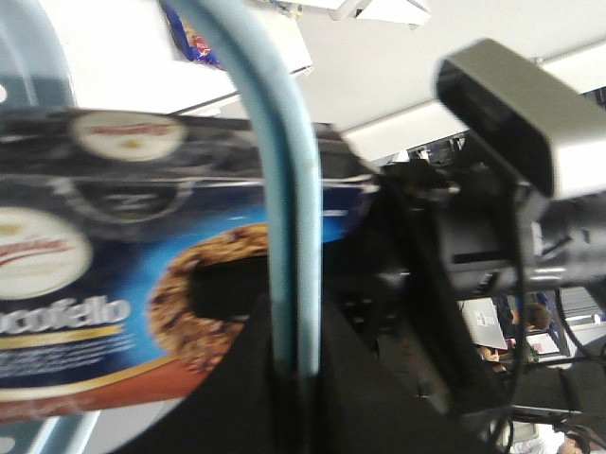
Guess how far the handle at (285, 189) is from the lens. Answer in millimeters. In this image, the depth of the handle at (285, 189) is roughly 87 mm.
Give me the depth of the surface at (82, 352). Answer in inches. The range from the camera to the surface at (82, 352) is 6.4 in.
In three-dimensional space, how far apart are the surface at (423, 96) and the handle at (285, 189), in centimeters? Straight-line distance, the surface at (423, 96) to the handle at (285, 189): 121.6 cm.
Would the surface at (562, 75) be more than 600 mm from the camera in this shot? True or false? true
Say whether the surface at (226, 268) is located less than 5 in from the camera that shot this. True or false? false
